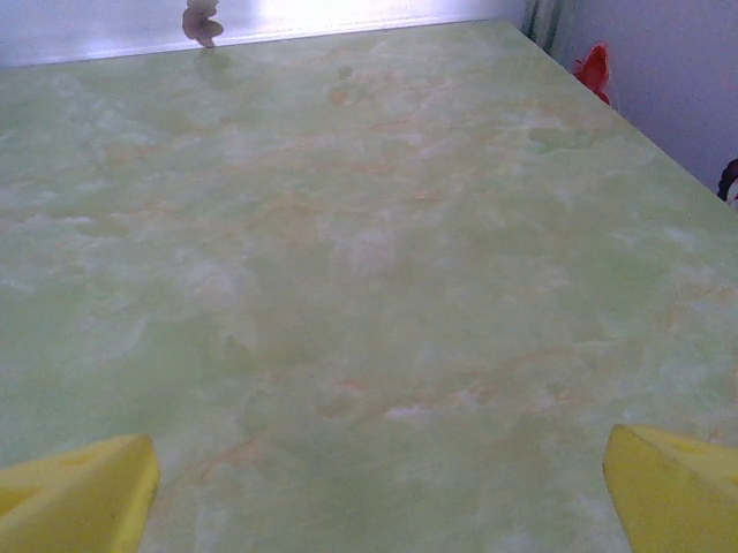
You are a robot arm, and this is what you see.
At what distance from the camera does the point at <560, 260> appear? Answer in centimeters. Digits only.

21.9

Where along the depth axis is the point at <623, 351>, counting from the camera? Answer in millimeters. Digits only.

185

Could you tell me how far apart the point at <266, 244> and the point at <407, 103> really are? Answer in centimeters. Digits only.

16.5

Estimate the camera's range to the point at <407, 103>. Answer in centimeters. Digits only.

32.3

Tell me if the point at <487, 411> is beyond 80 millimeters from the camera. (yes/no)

Yes

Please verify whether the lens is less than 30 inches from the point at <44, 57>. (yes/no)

Yes

